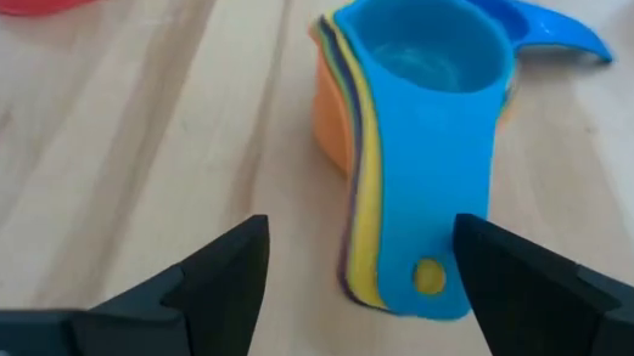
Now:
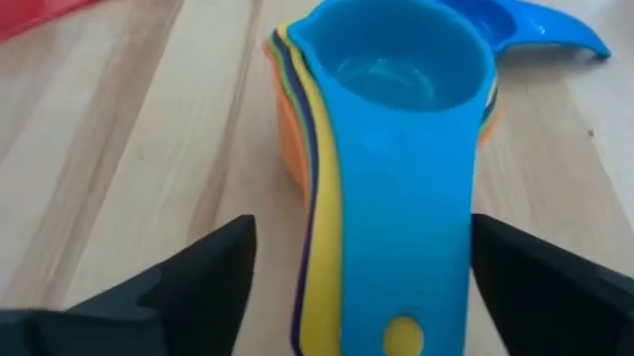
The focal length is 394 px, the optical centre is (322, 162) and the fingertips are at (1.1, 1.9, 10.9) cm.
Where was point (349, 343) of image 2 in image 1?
[384, 279]
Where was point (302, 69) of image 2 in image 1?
[348, 52]
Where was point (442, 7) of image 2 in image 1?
[468, 5]
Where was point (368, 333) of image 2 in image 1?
[400, 271]
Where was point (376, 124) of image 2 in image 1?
[415, 100]
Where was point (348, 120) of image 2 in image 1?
[389, 99]
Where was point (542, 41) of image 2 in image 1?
[551, 43]
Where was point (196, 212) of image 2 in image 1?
[236, 181]
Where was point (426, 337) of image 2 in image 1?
[447, 276]
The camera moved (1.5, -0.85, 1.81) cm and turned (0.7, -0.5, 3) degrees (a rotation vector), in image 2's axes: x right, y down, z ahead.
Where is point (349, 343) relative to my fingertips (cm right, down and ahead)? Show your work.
In image 1: (384, 279)
Lens distortion: small
Without the rotation = (384, 279) rotated by (-0.7, 0.5, -3) degrees = (394, 281)
Parallax in y = 281 - 343 = -62 px
Pixels from centre = 281 - 162 = 119 px
Depth = (focal length · move down - pixels from centre · move ahead) / parallax = (394 · (-0.85) - 119 · 1.81) / (-62) = (-334.9 - 215.39) / (-62) = -550.29 / (-62) = 8.9 cm
Right of the camera = (x - centre x) · depth / focal length = (349 - 322) · 8.9 / 394 = 0.6 cm
Down from the camera = (y - centre y) · depth / focal length = (343 - 162) · 8.9 / 394 = 4.1 cm
Offset = (right, down, depth) - fingertips = (0.6, 4.1, 8.9) - (1.1, 1.9, 10.9) = (-0.5, 2.2, -2.0) cm
Between the fingers? maybe
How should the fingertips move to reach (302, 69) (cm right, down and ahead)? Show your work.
In image 1: (348, 52)
Lens distortion: small
Without the rotation = (348, 52) rotated by (-0.7, 0.5, -3) degrees = (346, 56)
Parallax in x = 346 - 302 = 44 px
Pixels from centre = 346 - 322 = 24 px
Depth = (focal length · move right - pixels from centre · move ahead) / parallax = (394 · 1.5 - 24 · 1.81) / 44 = (591 - 43.44) / 44 = 547.56 / 44 = 12.4 cm
Right of the camera = (x - centre x) · depth / focal length = (302 - 322) · 12.4 / 394 = -0.6 cm
Down from the camera = (y - centre y) · depth / focal length = (69 - 162) · 12.4 / 394 = -2.9 cm
Offset = (right, down, depth) - fingertips = (-0.6, -2.9, 12.4) - (1.1, 1.9, 10.9) = (-1.7, -4.8, 1.5) cm
Between the fingers? no
